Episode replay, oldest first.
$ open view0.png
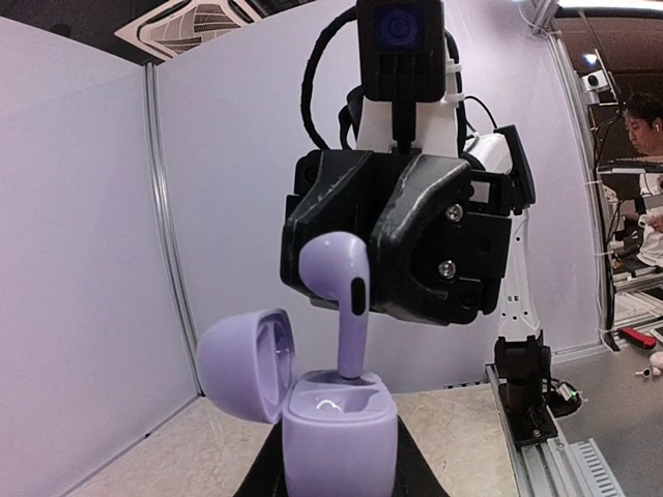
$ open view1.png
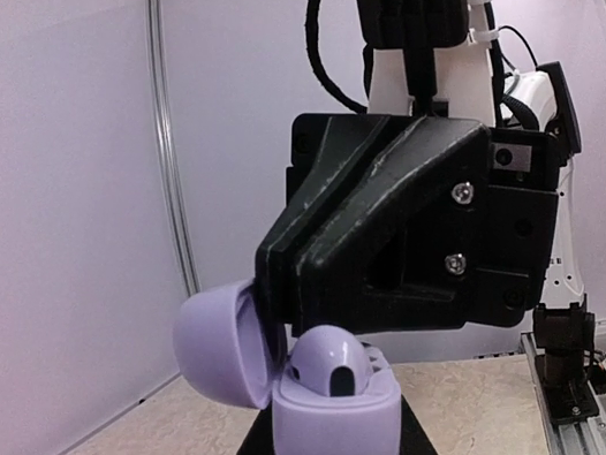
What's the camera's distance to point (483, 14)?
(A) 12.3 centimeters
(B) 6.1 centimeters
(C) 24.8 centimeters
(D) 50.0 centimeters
A
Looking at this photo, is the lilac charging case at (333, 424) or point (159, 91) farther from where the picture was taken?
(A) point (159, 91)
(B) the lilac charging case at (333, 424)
A
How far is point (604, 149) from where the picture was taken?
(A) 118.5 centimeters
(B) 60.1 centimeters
B
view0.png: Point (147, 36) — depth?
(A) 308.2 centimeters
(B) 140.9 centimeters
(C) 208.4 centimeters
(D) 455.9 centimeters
C
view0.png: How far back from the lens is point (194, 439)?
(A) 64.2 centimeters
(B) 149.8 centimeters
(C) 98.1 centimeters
A
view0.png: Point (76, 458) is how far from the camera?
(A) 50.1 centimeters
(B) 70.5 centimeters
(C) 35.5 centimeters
A
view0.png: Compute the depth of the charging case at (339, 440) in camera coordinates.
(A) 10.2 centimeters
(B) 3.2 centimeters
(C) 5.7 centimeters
C
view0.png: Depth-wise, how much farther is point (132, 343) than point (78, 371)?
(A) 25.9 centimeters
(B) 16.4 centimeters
B
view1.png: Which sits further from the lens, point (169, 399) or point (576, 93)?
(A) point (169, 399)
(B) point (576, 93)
A
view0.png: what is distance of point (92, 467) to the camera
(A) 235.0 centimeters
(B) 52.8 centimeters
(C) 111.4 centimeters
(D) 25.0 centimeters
B
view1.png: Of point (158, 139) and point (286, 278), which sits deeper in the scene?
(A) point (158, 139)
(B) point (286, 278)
A
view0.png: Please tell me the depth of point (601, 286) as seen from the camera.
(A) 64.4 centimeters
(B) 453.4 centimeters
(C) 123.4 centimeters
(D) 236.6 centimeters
A
